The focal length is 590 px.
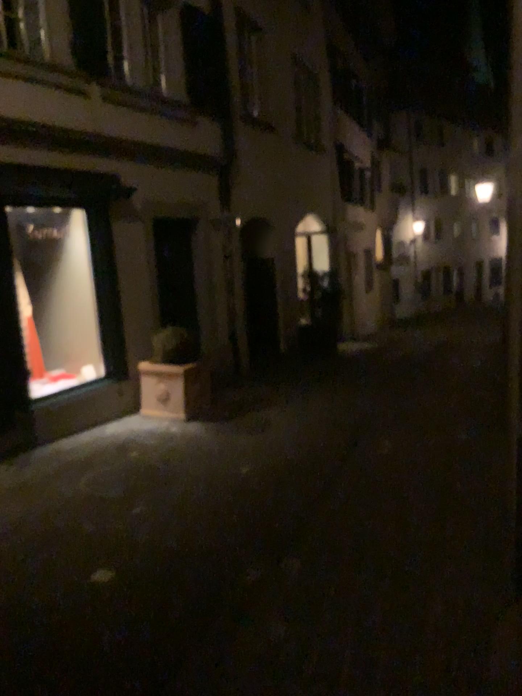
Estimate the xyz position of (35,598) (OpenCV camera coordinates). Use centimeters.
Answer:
(-102, 117, 270)

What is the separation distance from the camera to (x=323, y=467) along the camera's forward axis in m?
4.28

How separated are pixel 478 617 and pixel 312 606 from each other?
0.67 metres

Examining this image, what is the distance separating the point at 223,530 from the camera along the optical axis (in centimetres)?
332

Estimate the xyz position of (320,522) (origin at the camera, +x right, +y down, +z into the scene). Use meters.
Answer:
(0.35, 1.04, 3.38)

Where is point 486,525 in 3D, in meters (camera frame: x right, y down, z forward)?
(1.21, 0.99, 3.17)

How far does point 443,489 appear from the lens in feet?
12.1

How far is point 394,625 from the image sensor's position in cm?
236

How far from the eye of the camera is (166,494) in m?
3.85

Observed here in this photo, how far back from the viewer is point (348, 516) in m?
3.42

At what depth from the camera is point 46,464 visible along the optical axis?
14.8 ft

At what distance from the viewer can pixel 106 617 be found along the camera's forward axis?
100 inches

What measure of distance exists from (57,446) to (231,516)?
7.03 feet

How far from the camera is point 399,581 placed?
2.67m

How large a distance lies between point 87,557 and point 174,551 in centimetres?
45
